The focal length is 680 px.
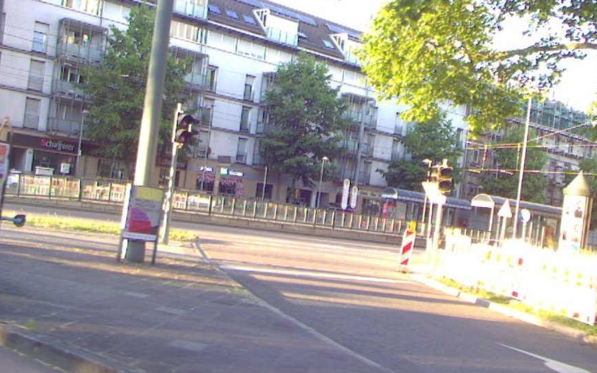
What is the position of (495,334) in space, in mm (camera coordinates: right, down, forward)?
(2999, 2172, 10247)

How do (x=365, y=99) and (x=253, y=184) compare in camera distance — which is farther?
(x=365, y=99)

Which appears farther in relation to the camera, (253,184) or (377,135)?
(377,135)

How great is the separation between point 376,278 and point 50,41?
1677 inches

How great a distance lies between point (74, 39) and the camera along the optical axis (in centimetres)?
5331

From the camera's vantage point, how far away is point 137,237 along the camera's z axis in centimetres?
1146

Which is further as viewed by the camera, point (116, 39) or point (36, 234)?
point (116, 39)

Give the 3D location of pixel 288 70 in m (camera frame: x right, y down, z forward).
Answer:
(-0.91, -10.38, 64.24)

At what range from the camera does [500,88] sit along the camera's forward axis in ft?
74.8

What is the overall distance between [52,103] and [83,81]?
6.80 m

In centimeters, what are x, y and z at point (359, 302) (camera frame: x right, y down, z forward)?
(107, 193, 1172)

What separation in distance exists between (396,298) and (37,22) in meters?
46.0

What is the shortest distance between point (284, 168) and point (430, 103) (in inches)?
1525

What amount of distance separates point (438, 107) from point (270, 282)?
872 cm

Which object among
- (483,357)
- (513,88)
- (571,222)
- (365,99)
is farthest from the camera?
(365,99)

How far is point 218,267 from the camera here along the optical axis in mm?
13970

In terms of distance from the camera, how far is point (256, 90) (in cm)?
6234

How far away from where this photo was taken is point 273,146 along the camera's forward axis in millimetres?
56518

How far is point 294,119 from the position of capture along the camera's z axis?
5732cm

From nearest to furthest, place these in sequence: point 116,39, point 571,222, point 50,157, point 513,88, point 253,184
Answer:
point 513,88 → point 571,222 → point 116,39 → point 50,157 → point 253,184

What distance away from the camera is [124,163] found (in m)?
55.4

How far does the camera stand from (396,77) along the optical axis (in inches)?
863

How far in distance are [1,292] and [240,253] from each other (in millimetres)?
11312
